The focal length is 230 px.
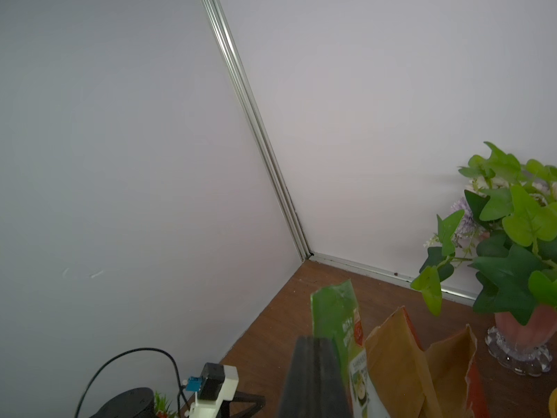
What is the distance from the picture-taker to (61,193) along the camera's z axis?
458 millimetres

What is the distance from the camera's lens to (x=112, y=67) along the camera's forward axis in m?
0.486

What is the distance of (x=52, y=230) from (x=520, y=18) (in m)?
0.777

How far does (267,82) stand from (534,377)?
2.550ft

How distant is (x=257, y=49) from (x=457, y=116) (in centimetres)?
45.7

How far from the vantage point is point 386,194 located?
0.522 metres

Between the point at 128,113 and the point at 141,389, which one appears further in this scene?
the point at 128,113

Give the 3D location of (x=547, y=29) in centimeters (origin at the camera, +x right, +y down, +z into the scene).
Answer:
(33.8, -21.2, 25.8)

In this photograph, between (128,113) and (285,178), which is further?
(285,178)

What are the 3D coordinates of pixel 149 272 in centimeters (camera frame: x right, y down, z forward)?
(-28.5, 13.3, 55.8)

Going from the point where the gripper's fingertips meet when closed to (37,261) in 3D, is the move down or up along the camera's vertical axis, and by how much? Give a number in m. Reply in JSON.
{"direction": "down", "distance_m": 0.033}

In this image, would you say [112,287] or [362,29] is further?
[112,287]

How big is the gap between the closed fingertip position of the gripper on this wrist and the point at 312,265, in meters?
0.752

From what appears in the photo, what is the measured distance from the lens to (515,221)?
227mm

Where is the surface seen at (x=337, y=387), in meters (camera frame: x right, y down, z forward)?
(0.017, 0.046, 0.064)

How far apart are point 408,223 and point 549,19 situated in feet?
1.211

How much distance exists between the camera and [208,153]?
2.035ft

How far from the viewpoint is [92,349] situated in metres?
0.505

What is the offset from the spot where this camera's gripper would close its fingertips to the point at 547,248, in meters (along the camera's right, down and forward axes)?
(0.293, -0.009, 0.138)

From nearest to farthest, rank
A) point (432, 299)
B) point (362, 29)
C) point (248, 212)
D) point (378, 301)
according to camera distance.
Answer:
1. point (432, 299)
2. point (362, 29)
3. point (378, 301)
4. point (248, 212)

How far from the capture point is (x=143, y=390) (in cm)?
34.5

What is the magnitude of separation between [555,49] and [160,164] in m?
0.686

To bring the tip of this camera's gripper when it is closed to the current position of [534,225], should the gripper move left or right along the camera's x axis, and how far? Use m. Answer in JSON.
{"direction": "right", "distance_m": 0.263}

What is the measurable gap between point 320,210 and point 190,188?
1.181ft

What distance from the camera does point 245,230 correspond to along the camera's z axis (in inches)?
28.04

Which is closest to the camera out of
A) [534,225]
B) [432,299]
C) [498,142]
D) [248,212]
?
[534,225]

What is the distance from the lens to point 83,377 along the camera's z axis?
0.500 meters
